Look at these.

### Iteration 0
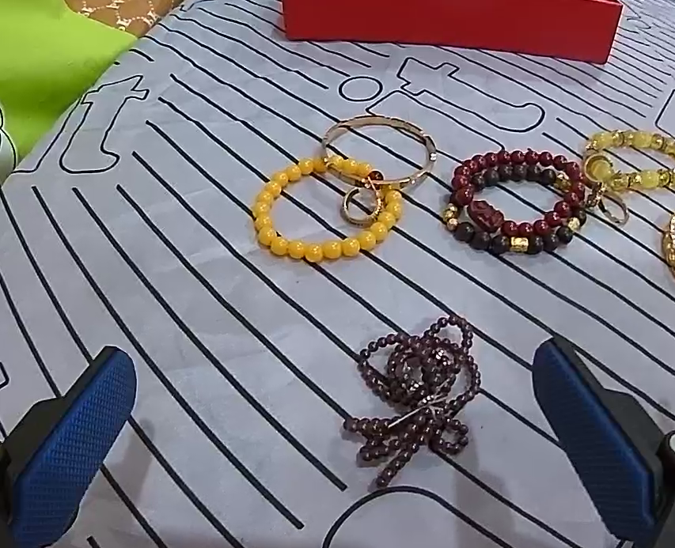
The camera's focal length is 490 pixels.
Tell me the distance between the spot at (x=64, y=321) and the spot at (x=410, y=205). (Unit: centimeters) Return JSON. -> {"estimate_cm": 15.7}

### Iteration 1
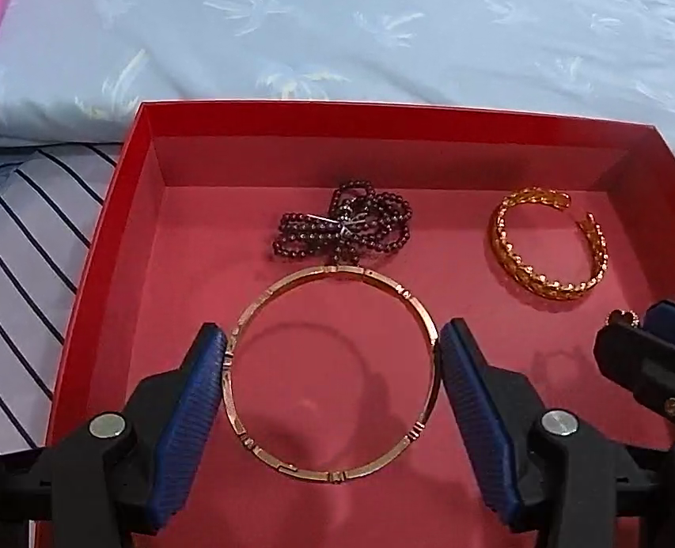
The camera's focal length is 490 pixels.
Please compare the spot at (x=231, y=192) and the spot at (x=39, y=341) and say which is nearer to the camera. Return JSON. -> {"estimate": "spot at (x=39, y=341)"}
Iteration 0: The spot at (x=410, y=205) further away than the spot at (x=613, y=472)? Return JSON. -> {"estimate": true}

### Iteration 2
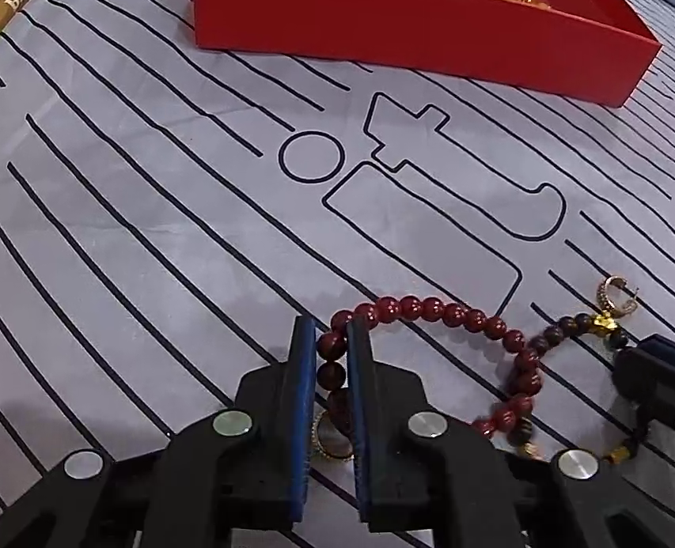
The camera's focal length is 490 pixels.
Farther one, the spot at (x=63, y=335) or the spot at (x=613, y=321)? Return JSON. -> {"estimate": "spot at (x=613, y=321)"}
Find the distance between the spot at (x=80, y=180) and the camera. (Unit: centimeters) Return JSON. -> {"estimate_cm": 15.9}

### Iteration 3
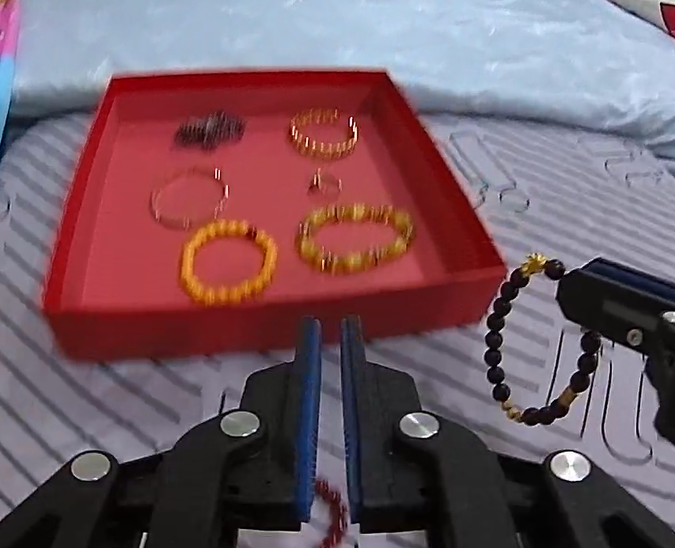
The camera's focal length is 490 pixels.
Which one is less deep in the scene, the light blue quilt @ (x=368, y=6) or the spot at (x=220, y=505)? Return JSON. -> {"estimate": "spot at (x=220, y=505)"}
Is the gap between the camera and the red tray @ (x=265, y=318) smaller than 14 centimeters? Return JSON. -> {"estimate": false}
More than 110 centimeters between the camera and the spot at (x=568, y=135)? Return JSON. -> {"estimate": false}
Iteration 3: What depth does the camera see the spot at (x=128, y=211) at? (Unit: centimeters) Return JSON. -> {"estimate_cm": 31.5}

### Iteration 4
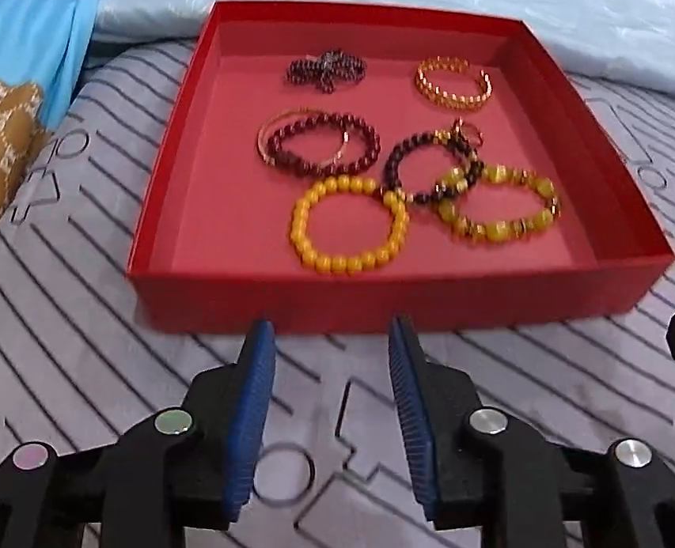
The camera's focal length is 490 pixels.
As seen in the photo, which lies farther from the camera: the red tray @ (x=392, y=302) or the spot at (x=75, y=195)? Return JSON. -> {"estimate": "spot at (x=75, y=195)"}
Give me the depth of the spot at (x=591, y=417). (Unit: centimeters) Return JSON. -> {"estimate_cm": 19.9}
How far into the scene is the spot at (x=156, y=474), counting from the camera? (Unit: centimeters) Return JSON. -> {"estimate_cm": 6.8}
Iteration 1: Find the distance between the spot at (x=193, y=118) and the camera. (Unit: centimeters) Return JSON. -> {"estimate_cm": 18.1}
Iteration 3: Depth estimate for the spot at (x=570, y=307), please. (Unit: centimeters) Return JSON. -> {"estimate_cm": 15.2}
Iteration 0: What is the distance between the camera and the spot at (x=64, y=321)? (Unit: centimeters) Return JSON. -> {"estimate_cm": 17.5}
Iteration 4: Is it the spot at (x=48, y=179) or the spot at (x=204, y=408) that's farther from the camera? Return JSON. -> {"estimate": "spot at (x=48, y=179)"}
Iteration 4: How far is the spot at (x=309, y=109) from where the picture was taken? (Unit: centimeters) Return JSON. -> {"estimate_cm": 30.4}
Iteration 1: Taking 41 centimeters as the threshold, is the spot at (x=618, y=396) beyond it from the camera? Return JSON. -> {"estimate": false}
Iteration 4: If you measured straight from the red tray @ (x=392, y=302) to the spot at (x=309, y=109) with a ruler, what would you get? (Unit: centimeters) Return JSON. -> {"estimate_cm": 16.8}
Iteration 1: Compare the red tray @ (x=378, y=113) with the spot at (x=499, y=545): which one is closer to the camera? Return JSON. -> {"estimate": "spot at (x=499, y=545)"}
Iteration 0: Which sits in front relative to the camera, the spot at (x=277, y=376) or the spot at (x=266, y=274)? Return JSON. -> {"estimate": "spot at (x=277, y=376)"}
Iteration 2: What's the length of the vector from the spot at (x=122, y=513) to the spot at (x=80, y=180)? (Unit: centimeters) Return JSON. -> {"estimate_cm": 13.1}
